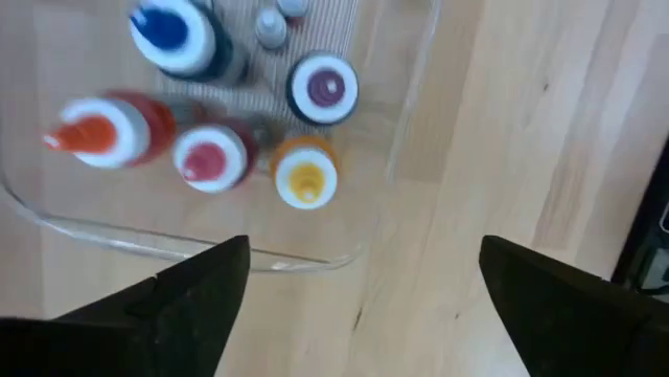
distance from camera to the yellow-topped bottle at (305, 178) in millimetres?
166 mm
How much do the fingers need to go left or right to get in line with the yellow-topped bottle at (305, 178) in millimetres?
26 mm left
Find how much the yellow-topped bottle at (305, 178) is above or below the end effector axis, per the wrist camera. [millimetres]
5 mm up
